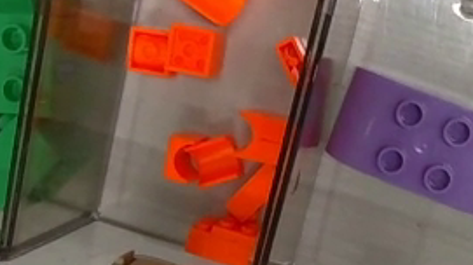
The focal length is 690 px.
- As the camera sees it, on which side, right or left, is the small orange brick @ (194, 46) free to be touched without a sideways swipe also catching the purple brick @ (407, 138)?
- Left.
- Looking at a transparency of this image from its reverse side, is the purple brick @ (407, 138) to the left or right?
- Left.
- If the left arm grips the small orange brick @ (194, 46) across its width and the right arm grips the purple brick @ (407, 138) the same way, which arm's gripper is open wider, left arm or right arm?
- Right arm.
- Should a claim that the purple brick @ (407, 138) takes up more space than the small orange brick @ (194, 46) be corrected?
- No.
